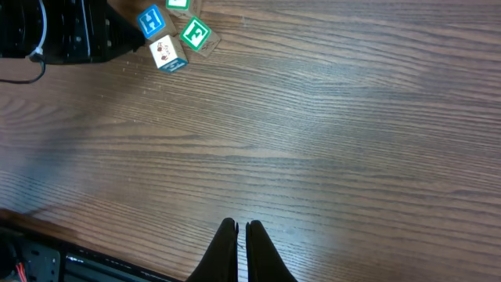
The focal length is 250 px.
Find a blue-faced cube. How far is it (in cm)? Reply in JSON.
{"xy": [155, 23], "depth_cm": 30.0}
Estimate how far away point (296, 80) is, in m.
0.296
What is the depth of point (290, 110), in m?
0.300
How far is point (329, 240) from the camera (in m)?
0.298
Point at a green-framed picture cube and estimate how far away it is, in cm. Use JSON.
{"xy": [199, 36], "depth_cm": 28.9}
